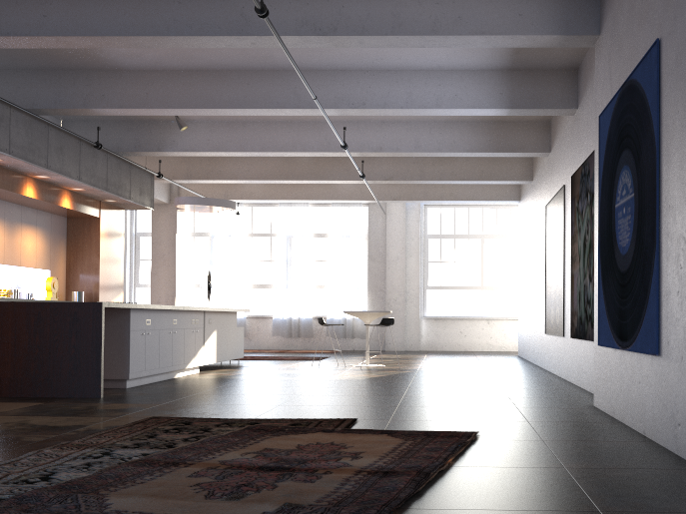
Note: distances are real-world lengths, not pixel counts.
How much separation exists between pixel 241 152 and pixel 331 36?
619 cm

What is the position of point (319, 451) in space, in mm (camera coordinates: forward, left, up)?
(5213, 141, -1151)

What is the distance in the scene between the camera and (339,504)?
372cm

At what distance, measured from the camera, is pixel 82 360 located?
9.09 m

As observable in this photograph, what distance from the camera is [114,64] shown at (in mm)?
11461

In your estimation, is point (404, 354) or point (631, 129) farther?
point (404, 354)

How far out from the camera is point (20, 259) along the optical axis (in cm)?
1340

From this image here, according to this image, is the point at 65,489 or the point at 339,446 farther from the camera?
the point at 339,446

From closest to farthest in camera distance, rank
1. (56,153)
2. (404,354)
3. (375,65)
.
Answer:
(375,65) → (56,153) → (404,354)

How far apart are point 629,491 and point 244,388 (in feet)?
21.8

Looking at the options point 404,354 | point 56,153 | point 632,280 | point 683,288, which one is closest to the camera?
point 683,288

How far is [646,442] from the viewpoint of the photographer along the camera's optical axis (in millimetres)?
5692

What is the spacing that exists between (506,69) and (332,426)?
246 inches

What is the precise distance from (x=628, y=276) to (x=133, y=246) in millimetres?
18358

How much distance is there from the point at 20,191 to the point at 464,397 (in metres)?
6.81

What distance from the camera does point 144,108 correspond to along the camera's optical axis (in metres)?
11.6

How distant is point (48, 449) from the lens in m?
5.26

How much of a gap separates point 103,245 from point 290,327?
27.1 feet

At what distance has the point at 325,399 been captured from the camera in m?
8.84

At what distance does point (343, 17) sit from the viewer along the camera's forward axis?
333 inches

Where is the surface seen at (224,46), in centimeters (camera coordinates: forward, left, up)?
(889, 115, 205)

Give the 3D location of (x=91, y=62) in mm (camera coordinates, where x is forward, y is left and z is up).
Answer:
(11406, 3100, 2403)

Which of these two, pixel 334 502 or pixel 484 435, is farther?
pixel 484 435
